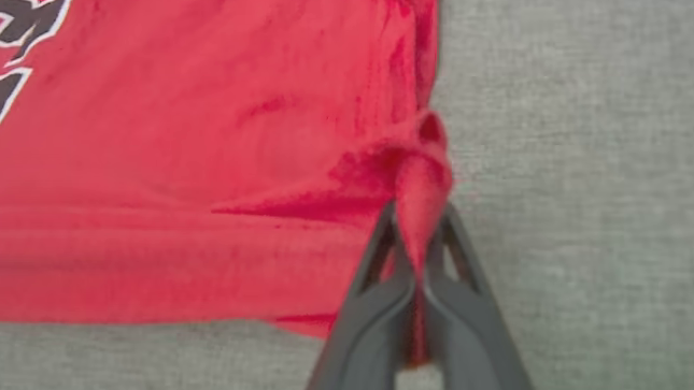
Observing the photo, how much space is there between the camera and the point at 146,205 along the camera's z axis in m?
0.164

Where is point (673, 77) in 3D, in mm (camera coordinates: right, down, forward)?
(90, -33, 135)

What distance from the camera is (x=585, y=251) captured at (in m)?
0.127

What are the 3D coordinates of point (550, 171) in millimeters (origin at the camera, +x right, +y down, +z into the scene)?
(55, -6, 137)

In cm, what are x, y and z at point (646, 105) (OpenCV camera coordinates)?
(8.2, -2.5, 13.5)

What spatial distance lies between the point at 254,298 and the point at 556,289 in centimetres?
7.9

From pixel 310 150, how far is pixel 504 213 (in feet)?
0.188

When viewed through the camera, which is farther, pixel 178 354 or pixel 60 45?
pixel 60 45

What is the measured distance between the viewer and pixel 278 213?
0.145 metres

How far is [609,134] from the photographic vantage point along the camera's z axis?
0.443ft

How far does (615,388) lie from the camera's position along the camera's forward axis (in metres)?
0.115

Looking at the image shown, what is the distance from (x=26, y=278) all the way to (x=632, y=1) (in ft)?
0.667

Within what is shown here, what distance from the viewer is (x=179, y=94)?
0.600 ft

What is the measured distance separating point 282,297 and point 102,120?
9.4cm

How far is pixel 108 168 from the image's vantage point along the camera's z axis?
176 mm

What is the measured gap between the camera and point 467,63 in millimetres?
157

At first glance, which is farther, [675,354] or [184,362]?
[184,362]

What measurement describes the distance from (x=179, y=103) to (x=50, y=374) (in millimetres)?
91

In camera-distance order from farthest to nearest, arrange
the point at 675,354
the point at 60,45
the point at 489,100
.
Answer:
the point at 60,45 > the point at 489,100 > the point at 675,354

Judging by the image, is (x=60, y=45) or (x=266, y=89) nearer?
(x=266, y=89)

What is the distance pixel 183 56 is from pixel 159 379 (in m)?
0.105

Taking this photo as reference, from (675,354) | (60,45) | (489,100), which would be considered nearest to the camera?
(675,354)

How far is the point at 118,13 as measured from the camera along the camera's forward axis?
8.32 inches
